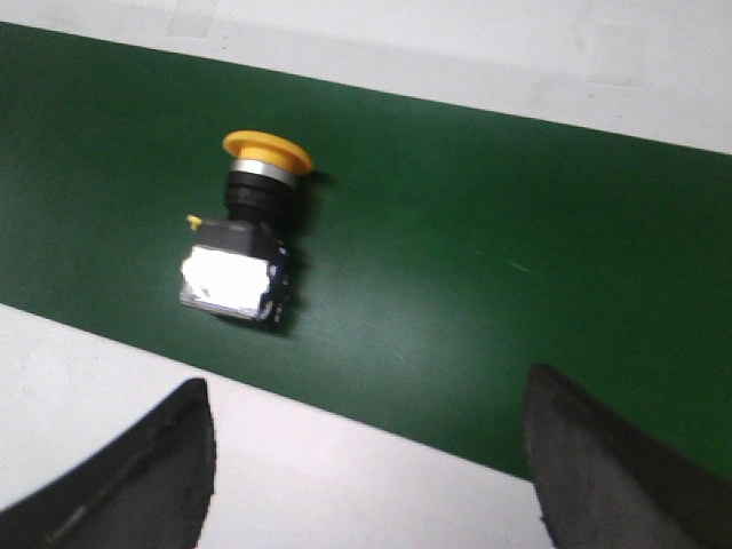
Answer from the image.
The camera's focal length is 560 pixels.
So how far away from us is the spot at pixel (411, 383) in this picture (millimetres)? 234 millimetres, roughly.
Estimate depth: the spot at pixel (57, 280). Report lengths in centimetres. It's roughly 27.4 centimetres from the lens.
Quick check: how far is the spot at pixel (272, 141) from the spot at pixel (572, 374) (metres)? Close to 0.156 metres.
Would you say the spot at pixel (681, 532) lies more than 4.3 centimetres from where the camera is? yes
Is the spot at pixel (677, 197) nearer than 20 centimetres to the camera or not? no
